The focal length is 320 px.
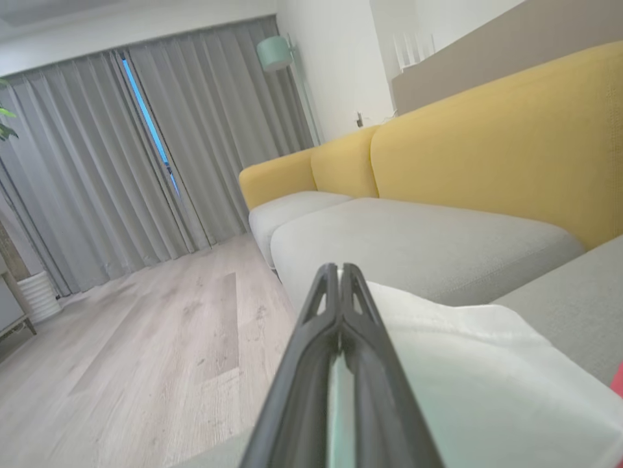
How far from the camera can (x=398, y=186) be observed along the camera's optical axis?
137.9cm

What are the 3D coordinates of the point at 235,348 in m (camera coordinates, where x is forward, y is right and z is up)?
(1.262, -0.299, -0.453)

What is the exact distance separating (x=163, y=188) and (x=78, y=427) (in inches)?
101.86

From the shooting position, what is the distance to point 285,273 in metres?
1.081

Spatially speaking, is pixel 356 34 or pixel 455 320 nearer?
pixel 455 320

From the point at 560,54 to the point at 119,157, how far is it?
3.477 meters

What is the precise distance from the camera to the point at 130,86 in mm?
3112

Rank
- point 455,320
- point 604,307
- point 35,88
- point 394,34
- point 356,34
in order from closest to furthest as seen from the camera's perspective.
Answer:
point 455,320, point 604,307, point 394,34, point 356,34, point 35,88

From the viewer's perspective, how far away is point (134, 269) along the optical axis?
3352 mm

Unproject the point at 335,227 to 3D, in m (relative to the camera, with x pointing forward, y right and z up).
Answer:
(1.078, 0.081, 0.023)

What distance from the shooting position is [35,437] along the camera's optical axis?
42.91 inches

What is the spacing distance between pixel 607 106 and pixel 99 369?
1958mm

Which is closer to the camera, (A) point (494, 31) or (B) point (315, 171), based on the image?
(A) point (494, 31)

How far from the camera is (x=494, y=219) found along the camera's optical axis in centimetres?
75.1

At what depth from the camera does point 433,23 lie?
1.624 meters

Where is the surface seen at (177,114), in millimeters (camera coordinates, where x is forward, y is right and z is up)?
(3231, -1303, 1169)

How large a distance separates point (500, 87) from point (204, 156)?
3.029 meters

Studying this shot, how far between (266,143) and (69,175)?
186.5 cm

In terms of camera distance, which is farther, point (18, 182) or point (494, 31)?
point (18, 182)

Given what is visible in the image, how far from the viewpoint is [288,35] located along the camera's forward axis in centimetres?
312.6

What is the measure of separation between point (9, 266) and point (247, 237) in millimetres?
1852

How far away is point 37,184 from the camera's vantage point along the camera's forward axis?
304.4 cm

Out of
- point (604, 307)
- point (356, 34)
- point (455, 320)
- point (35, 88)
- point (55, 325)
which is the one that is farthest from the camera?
point (35, 88)
